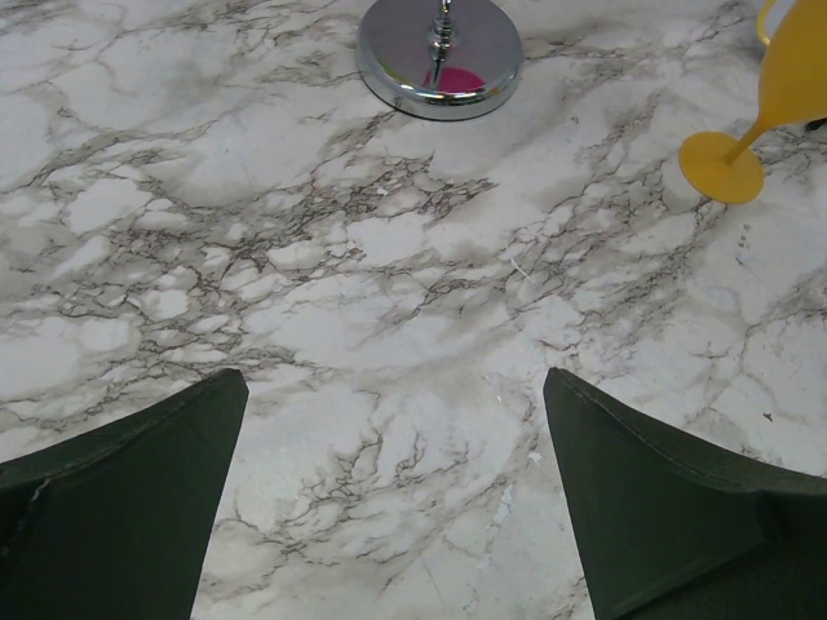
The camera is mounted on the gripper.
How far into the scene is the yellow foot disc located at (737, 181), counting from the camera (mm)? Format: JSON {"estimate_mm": 425}
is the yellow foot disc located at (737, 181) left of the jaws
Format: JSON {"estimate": false}
